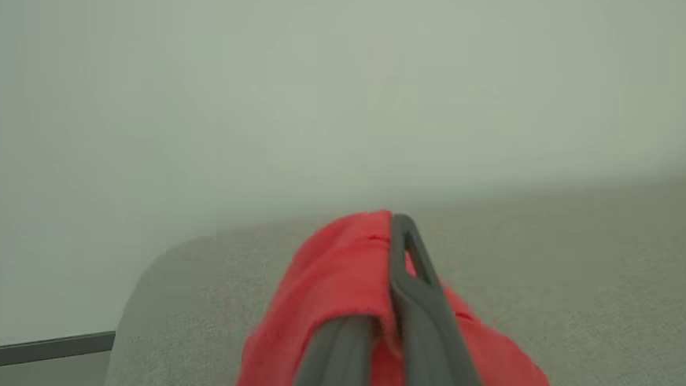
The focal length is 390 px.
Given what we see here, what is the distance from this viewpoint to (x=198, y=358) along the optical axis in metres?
0.25

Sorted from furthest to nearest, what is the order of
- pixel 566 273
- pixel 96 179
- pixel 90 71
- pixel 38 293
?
1. pixel 38 293
2. pixel 96 179
3. pixel 90 71
4. pixel 566 273

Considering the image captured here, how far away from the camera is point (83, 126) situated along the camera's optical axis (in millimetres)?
410

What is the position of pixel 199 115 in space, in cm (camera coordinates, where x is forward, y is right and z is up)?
(41.9, -14.8, 8.0)

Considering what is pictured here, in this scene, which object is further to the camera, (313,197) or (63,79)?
(313,197)

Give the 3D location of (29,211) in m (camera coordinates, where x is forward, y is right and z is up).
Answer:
(0.466, -0.366, -0.021)

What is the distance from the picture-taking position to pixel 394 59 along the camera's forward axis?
1.318 ft

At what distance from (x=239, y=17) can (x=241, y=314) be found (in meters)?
0.26

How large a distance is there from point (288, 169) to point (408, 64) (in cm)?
18.4

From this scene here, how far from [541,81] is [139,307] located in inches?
17.97

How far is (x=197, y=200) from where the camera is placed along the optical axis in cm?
48.8

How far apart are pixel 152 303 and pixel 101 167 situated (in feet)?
0.74

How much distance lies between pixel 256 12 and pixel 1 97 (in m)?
0.26

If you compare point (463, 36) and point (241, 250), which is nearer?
point (241, 250)

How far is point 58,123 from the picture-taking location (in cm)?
40.5

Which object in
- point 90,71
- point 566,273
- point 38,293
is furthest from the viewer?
point 38,293

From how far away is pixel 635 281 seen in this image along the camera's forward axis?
0.30 metres

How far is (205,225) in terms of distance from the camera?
51.7 cm

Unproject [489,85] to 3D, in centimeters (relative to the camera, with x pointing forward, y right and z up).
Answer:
(43.1, 16.5, 12.0)

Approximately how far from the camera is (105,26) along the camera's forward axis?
13.92 inches

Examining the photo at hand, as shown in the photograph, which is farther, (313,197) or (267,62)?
(313,197)

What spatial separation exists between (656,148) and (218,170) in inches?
23.14

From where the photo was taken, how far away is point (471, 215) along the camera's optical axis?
37.0cm
